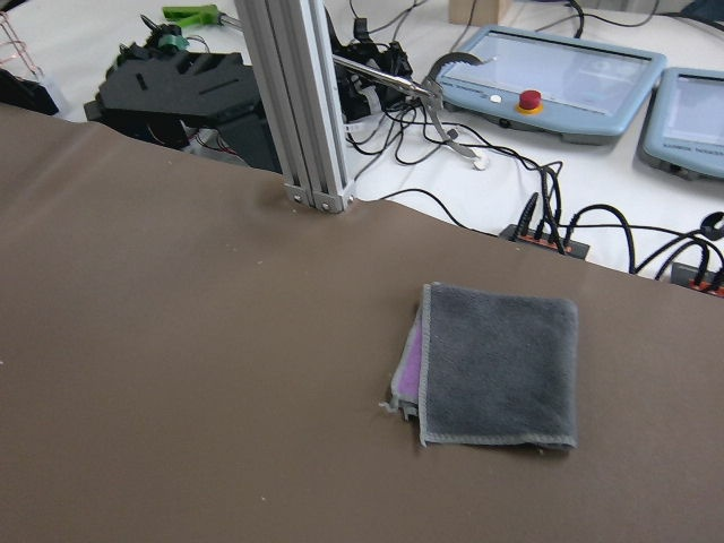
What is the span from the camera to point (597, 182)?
65.3 cm

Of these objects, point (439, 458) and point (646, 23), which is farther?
point (646, 23)

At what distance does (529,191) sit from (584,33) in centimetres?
40.3

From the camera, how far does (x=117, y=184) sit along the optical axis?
0.605 meters

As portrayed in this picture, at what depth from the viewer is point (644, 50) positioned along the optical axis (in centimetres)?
77.3

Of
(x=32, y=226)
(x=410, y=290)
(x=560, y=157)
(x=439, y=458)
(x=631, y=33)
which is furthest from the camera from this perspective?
(x=631, y=33)

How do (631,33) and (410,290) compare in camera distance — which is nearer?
(410,290)

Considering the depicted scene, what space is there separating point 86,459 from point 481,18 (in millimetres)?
911

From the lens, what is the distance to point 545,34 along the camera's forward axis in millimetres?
842

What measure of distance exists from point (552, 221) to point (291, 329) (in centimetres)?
26.1

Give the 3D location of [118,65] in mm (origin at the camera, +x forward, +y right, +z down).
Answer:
(810, -380, -318)

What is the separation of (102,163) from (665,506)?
65.4 cm

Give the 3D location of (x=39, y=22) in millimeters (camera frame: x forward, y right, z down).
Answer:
(1213, -757, -579)

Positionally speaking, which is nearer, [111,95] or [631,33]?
[111,95]

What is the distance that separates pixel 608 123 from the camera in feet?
2.227

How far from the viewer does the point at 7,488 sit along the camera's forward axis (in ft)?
1.258

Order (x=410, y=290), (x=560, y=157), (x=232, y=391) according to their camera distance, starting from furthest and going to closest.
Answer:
1. (x=560, y=157)
2. (x=410, y=290)
3. (x=232, y=391)

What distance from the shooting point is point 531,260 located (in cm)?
45.8

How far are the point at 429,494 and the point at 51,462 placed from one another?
0.928 feet

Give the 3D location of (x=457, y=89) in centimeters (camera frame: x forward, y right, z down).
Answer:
(76.9, 13.8, -26.5)

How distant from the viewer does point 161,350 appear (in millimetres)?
448

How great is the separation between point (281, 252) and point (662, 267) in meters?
0.352

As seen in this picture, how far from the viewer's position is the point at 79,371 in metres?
0.443
